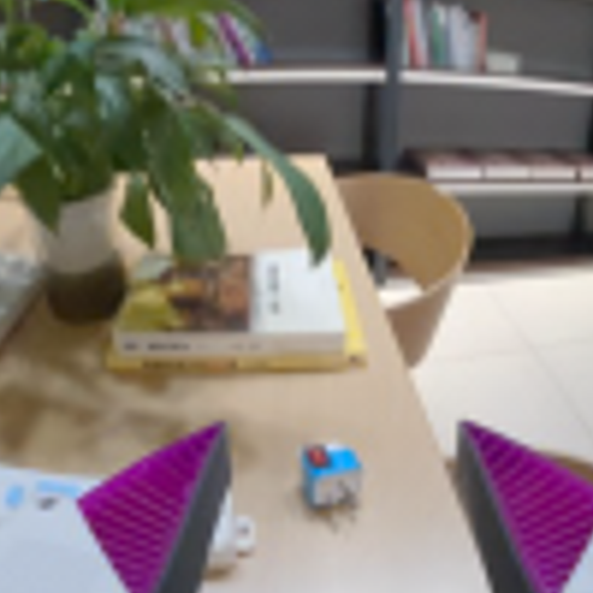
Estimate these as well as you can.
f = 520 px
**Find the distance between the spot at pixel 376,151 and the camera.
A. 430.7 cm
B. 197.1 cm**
B

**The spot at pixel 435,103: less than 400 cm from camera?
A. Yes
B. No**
A

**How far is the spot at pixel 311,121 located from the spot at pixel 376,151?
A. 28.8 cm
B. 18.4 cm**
A

